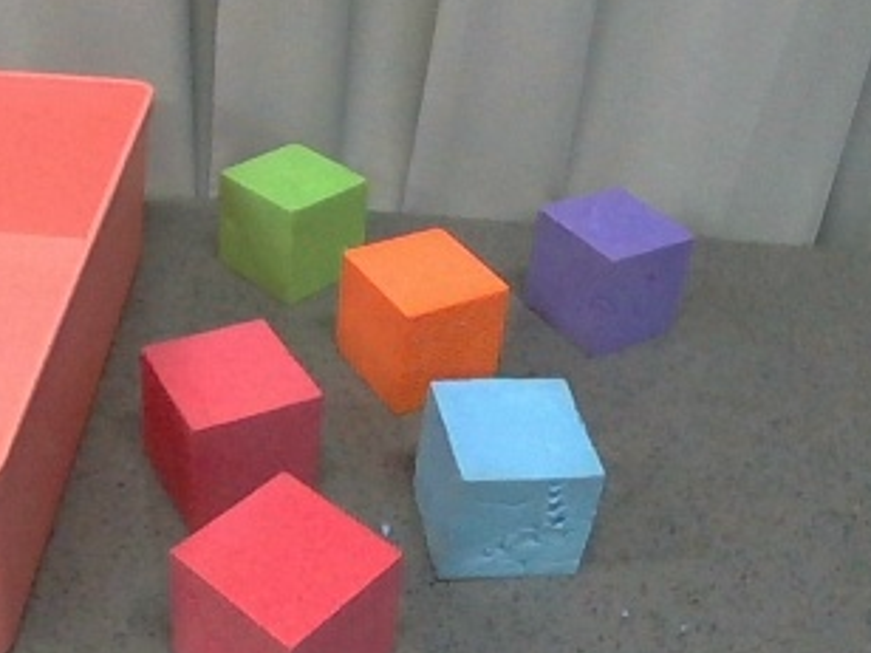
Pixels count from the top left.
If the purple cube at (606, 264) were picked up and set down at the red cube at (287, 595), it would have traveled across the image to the left.
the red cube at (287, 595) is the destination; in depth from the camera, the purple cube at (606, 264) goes closer
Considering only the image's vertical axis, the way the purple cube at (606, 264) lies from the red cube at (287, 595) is up.
